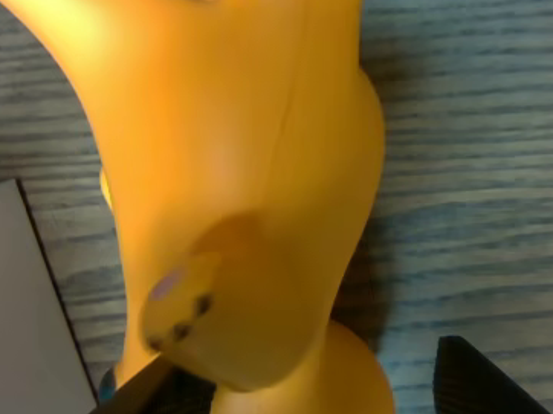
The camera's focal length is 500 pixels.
1. Alignment to the orange toy near x=208, y=63, two components please: lateral and vertical. In mm, please.
17 mm left, 55 mm up
2. How far must the end effector move forward until its tips are level with the orange toy near x=208, y=63 in mm?
10 mm
